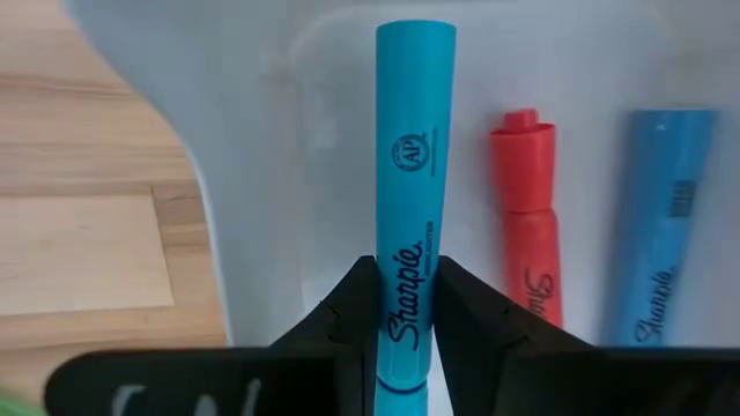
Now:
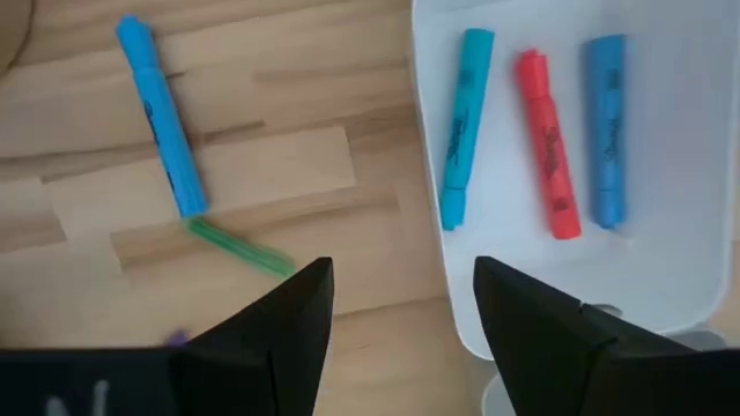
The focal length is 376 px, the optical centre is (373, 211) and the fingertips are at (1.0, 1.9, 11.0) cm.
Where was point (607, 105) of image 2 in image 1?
[662, 248]
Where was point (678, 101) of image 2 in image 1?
out of view
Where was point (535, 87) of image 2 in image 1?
[528, 191]
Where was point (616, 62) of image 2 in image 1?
[692, 167]
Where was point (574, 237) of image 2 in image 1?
out of view
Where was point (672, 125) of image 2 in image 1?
out of view
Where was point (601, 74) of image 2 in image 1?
[660, 183]
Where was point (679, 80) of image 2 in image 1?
out of view
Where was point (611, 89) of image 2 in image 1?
[674, 217]
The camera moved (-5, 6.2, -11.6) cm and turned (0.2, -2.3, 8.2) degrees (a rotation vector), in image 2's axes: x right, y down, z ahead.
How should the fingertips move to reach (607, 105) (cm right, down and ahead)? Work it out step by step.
Same point in image 1: (662, 248)
Lens distortion: small
With the camera's turn undone = (662, 248) rotated by (-0.2, 2.3, -8.2) degrees = (689, 206)
Disparity in y = 206 - 105 = 101 px
Pixels from centre = 206 - 211 = -5 px
Depth = (focal length * move down - pixels from centre * move ahead) / disparity = (376 * 6.2 - (-5) * (-11.6)) / 101 = (2331.2 - 58) / 101 = 2273.2 / 101 = 22.5 cm
Right of the camera: about 14.2 cm
Down from the camera: about -6.4 cm
From the fingertips = (right, down, depth) - fingertips = (14.2, -6.4, 22.5) - (1.0, 1.9, 11.0) = (13.2, -8.3, 11.5) cm
Would the fingertips close on that exact spot? no
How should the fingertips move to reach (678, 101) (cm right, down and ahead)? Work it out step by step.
Same point in image 1: out of view, so can't triangulate
Estimated depth: about 19.5 cm
Right of the camera: about 16.1 cm
Down from the camera: about -5.8 cm
From the fingertips = (right, down, depth) - fingertips = (16.1, -5.8, 19.5) - (1.0, 1.9, 11.0) = (15.1, -7.7, 8.5) cm
Would the fingertips close on that exact spot? no
